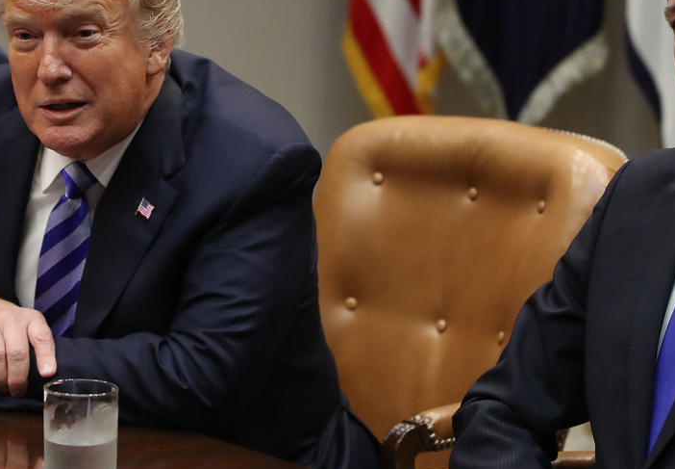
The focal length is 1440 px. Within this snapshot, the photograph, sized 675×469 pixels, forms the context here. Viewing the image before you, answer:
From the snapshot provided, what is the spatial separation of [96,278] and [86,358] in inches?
6.4

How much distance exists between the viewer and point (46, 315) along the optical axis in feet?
7.33

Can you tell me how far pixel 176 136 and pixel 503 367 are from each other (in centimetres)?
61

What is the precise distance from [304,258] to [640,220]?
0.52m

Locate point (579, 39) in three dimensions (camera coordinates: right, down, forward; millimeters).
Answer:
(677, -544, 4011)

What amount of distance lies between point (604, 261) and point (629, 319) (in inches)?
4.3

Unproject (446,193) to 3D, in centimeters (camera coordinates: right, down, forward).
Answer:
(21, -8, 270)

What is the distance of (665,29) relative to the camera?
12.3ft

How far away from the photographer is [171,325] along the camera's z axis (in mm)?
2141

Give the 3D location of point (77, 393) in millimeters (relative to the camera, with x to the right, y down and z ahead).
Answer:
(-280, 171, 1554)

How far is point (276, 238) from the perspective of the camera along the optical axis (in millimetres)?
2173

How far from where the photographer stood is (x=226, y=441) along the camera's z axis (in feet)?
6.87

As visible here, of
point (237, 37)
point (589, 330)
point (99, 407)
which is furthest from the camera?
point (237, 37)

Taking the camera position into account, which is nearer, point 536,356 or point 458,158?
point 536,356

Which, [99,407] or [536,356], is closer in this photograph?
[99,407]

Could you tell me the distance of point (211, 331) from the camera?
208 cm

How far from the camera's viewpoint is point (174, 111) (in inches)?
89.0

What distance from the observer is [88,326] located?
2.16m

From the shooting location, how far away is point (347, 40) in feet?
14.6

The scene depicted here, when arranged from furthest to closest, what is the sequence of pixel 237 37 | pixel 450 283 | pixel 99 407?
pixel 237 37
pixel 450 283
pixel 99 407

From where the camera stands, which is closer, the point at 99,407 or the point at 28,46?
the point at 99,407

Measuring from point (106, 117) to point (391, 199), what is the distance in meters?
0.75

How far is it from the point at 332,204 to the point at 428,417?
22.1 inches
